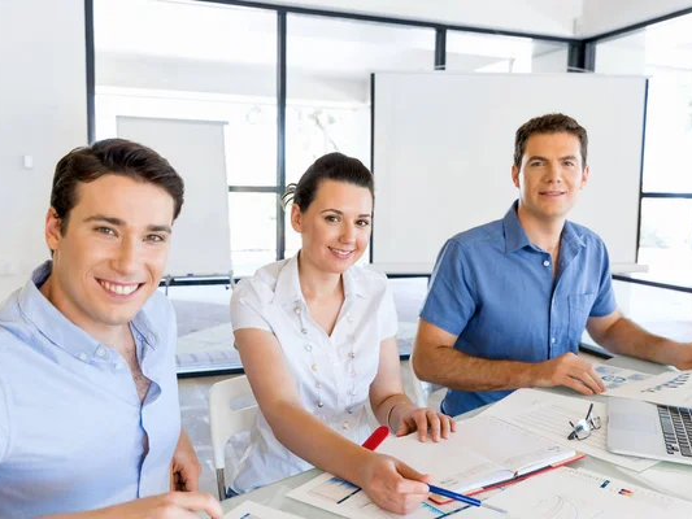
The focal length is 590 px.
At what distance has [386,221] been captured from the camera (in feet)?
12.9

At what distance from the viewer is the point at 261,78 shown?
4.72 meters

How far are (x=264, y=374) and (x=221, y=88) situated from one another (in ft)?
12.4

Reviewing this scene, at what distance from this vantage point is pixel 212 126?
393cm

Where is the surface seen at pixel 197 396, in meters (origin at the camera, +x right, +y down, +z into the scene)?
(-0.93, 0.86, 3.72)

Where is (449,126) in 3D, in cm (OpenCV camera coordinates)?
(70, -89, 398)

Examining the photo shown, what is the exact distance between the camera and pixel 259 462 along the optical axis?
4.76 ft

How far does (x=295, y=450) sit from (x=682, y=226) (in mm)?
4030

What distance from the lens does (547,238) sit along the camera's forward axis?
6.21ft

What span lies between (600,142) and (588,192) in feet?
1.18

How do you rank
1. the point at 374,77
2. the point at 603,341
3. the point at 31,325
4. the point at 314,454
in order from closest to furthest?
the point at 31,325 → the point at 314,454 → the point at 603,341 → the point at 374,77

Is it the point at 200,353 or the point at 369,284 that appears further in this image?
the point at 200,353

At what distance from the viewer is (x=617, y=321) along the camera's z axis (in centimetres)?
201

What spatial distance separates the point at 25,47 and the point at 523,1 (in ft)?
11.3

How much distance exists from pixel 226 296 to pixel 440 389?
9.60 feet

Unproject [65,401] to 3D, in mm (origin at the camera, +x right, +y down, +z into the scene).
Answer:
(-420, 213, 880)

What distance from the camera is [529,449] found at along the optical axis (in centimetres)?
109

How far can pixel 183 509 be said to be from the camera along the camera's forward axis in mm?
736

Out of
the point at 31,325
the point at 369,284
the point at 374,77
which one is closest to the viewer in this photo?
the point at 31,325

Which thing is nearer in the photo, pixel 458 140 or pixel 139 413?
pixel 139 413

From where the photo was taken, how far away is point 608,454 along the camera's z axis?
1129 millimetres

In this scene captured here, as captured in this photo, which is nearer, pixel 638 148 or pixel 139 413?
pixel 139 413

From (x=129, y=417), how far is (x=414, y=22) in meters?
4.00
